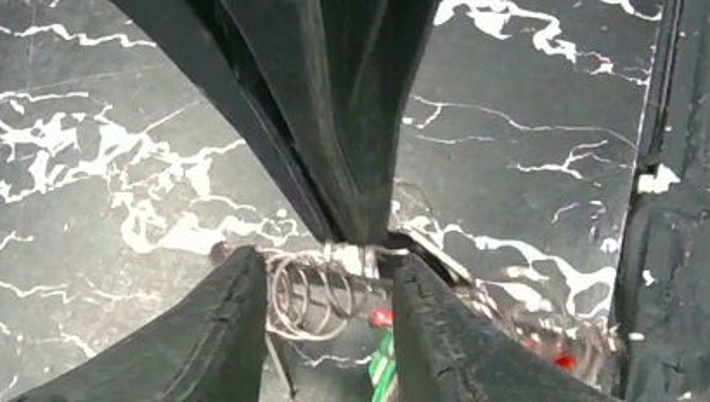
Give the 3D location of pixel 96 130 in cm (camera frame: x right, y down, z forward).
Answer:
(-12.9, -3.5, 37.0)

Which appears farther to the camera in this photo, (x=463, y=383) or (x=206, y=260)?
(x=206, y=260)

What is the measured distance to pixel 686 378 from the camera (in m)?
0.293

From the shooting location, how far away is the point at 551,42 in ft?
1.190

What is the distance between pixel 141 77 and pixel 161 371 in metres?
0.321

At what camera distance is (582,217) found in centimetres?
32.3

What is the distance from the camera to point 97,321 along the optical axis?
0.327 meters

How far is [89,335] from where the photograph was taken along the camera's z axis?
325 millimetres

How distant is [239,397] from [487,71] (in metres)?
0.283

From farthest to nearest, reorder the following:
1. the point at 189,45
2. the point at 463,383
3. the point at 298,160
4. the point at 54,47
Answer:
the point at 54,47 > the point at 298,160 > the point at 189,45 > the point at 463,383

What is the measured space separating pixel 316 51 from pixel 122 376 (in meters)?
0.061

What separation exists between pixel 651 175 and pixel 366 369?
0.495ft

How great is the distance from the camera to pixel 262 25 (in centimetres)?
11.6

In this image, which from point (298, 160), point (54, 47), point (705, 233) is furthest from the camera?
point (54, 47)

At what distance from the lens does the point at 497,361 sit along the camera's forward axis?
8.8 centimetres

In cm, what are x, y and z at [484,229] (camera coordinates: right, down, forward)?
(5.5, 1.2, 32.6)

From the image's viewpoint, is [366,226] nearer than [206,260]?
Yes

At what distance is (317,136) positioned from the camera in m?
0.137

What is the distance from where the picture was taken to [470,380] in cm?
8.1

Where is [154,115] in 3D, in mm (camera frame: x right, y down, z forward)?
(-100, -43, 370)

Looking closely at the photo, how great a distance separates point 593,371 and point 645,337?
0.084ft

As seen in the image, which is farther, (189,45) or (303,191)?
(303,191)
